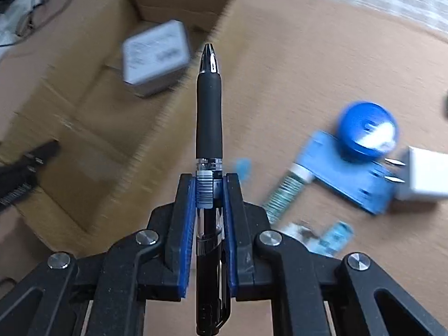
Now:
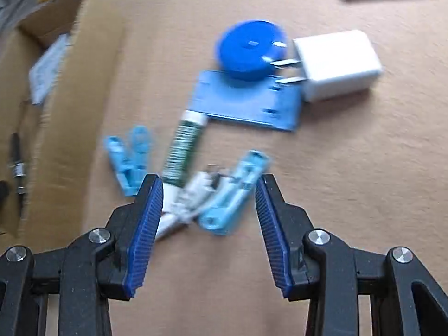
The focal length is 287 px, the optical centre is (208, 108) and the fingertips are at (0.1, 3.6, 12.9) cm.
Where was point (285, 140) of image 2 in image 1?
[366, 220]
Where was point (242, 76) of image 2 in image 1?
[354, 155]
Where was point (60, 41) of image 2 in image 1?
[170, 27]
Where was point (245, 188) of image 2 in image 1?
[330, 254]
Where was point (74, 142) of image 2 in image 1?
[173, 148]
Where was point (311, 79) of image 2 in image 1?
[411, 186]
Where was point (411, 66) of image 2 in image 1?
out of view
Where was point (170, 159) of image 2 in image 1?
[270, 204]
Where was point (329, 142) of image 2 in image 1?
[397, 234]
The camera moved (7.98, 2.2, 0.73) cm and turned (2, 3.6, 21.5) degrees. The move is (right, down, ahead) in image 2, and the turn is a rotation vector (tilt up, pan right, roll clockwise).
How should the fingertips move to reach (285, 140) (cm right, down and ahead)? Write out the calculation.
In image 1: (366, 220)
Lens distortion: too large to triangulate
Estimated depth ≈ 17.4 cm
Right of the camera = (x - centre x) × depth / focal length = (285 - 208) × 17.4 / 287 = 4.7 cm
Down from the camera = (y - centre y) × depth / focal length = (140 - 108) × 17.4 / 287 = 1.9 cm
From the fingertips = (right, down, depth) - fingertips = (4.7, 1.9, 17.4) - (0.1, 3.6, 12.9) = (4.6, -1.7, 4.5) cm
If I closed now, would that point be between the fingertips? no
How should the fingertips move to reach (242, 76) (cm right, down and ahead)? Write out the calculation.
In image 1: (354, 155)
Lens distortion: too large to triangulate
Estimated depth ≈ 19.2 cm
Right of the camera = (x - centre x) × depth / focal length = (242 - 208) × 19.2 / 287 = 2.3 cm
Down from the camera = (y - centre y) × depth / focal length = (76 - 108) × 19.2 / 287 = -2.1 cm
From the fingertips = (right, down, depth) - fingertips = (2.3, -2.1, 19.2) - (0.1, 3.6, 12.9) = (2.2, -5.7, 6.3) cm
If I closed now, would that point be between the fingertips? no
